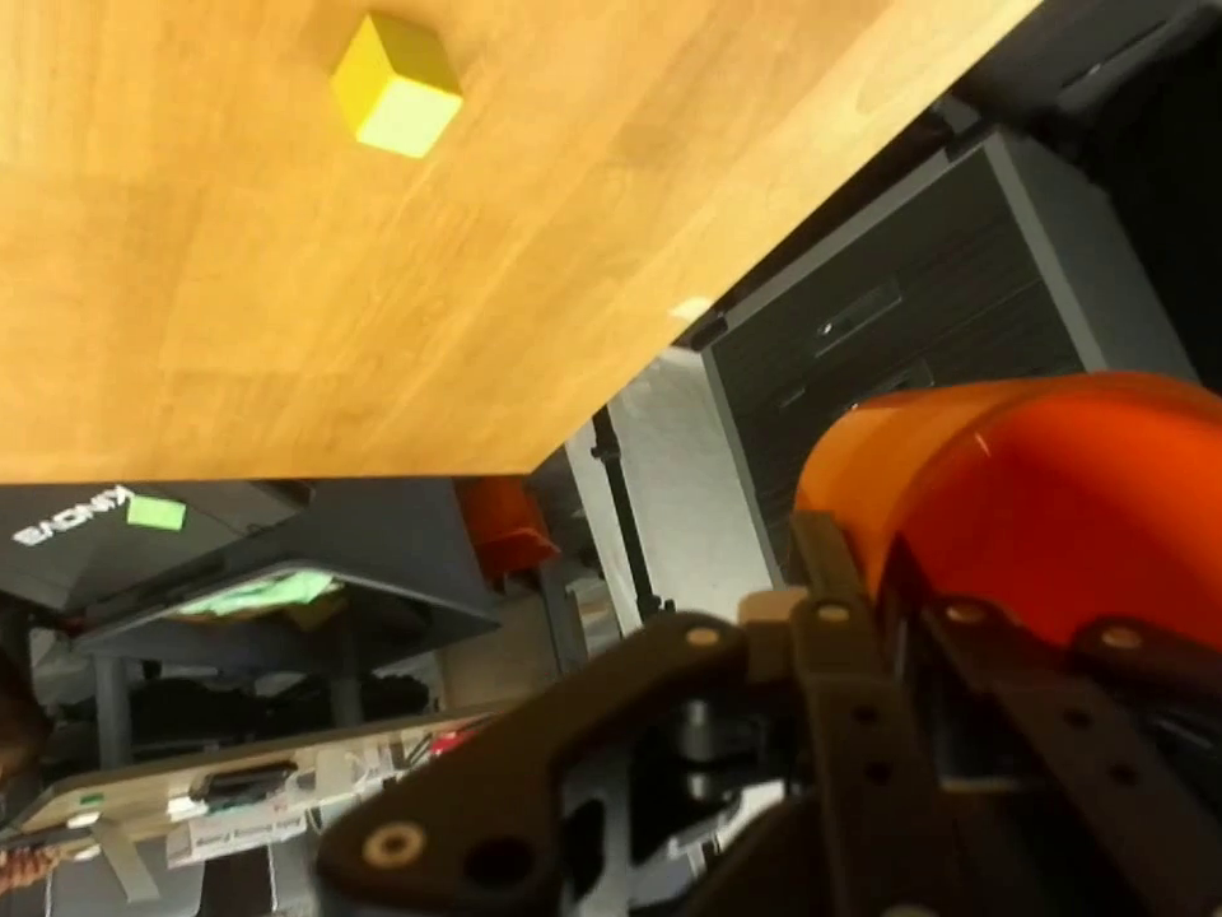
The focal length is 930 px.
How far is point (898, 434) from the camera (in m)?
0.16
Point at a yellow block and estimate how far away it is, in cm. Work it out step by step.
Location: (397, 93)
Endpoints: (343, 57), (451, 117)
Size in pixels = √((451 − 343)² + (117 − 57)²) = 124 px
Actual size ≈ 4.4 cm
Depth = focal length × actual size / size in pixels = 930 × 4.4 / 124 = 33.0 cm
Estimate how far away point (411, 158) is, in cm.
41.0
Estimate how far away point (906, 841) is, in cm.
7.7
